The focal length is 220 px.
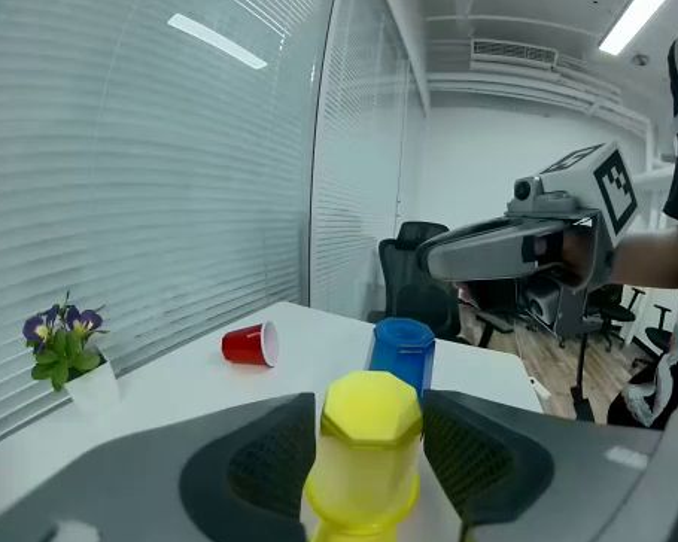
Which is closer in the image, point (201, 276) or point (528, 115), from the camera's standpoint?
point (201, 276)

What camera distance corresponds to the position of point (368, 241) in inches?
46.66

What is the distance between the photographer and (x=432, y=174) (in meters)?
2.34

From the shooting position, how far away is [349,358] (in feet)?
1.23

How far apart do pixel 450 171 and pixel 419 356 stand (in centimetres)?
271.7

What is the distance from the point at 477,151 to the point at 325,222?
2.41 m

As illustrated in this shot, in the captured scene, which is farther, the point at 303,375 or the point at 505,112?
the point at 505,112

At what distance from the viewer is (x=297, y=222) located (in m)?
0.66

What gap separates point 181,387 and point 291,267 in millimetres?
450

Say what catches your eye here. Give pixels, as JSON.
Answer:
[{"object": "upturned yellow cup", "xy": [368, 416]}]

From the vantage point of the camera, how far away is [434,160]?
2.31m

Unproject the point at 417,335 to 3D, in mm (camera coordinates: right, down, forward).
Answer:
(56, 47, 150)

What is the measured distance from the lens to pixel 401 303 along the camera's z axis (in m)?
1.18

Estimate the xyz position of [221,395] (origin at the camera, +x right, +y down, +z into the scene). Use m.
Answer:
(-0.165, 0.166, 0.271)

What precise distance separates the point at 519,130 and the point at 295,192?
2868 millimetres

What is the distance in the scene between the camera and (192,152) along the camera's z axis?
36.2 centimetres

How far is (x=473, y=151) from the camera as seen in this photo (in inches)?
83.61

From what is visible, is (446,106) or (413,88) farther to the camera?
(446,106)
